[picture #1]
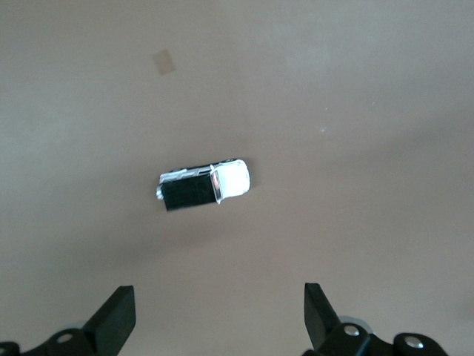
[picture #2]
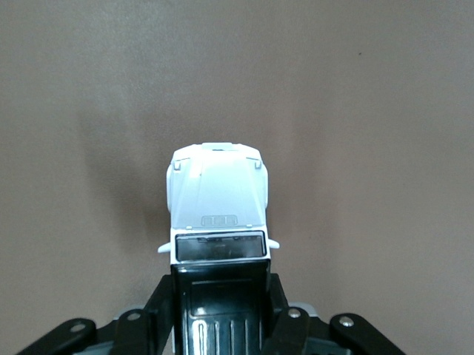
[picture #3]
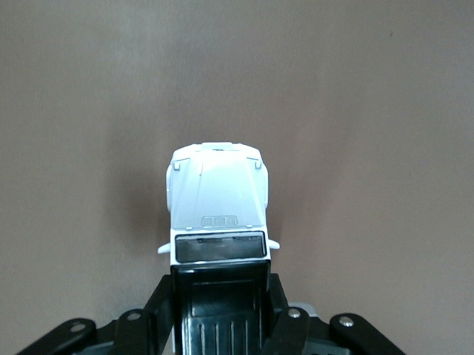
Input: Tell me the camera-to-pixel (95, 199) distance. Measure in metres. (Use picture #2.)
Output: I'd say 0.163 meters.
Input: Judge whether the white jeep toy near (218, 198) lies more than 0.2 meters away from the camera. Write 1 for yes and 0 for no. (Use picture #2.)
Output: 0
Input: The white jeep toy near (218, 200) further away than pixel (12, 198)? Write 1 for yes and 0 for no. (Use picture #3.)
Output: 0
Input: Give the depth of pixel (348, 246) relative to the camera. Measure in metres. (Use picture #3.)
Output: Depth: 0.189 meters.
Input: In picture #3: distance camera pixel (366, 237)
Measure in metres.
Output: It's 0.191 meters away.
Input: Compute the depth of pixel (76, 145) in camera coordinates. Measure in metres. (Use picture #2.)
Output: 0.159 meters from the camera.
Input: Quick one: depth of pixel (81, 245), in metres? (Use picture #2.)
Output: The depth is 0.164 meters.
